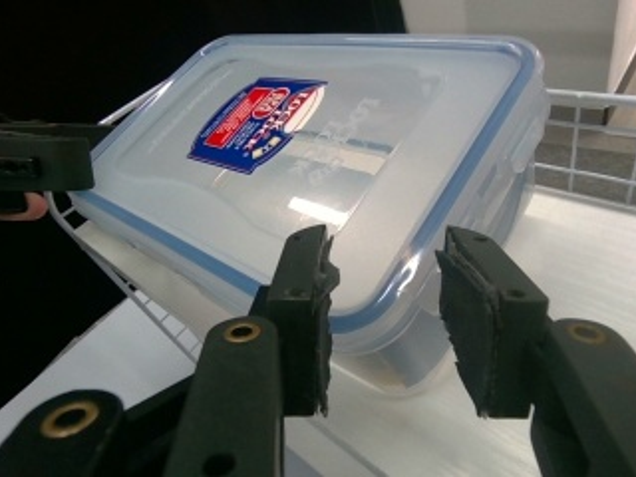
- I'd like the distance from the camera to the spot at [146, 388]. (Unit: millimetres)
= 462
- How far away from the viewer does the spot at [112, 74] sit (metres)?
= 1.10
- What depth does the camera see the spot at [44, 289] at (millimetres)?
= 1125
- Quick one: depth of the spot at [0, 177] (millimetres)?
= 192
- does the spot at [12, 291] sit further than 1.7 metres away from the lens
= Nope
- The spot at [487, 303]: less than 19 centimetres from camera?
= Yep
